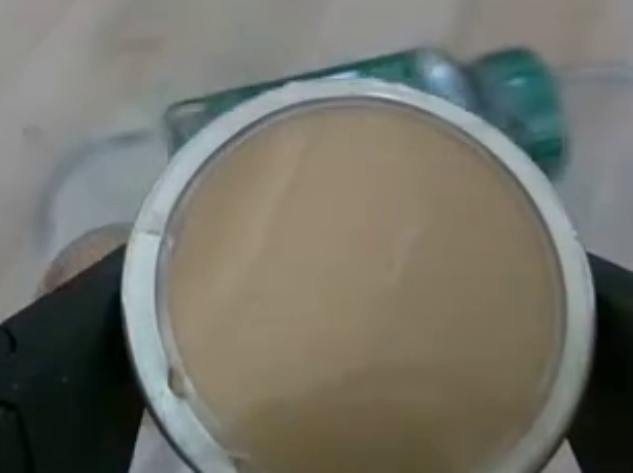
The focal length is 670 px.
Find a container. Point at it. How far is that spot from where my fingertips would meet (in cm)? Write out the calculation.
Where the fingertips would meet: pixel (334, 260), depth ≈ 11.0 cm
Container: pixel (387, 422), depth ≈ 7.5 cm
Ahead = object depth − fingertip depth = 7.5 − 11.0 = -3.5 cm
Right of the fingertips ≈ 0.3 cm
Down from the fingertips ≈ 1.2 cm
Total distance = √(ahead² + right² + down²) = √((-3.5)² + 0.3² + 1.2²) = 3.7 cm
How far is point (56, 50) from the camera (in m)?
0.257
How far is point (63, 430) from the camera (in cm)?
6.8
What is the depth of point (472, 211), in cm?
8.3
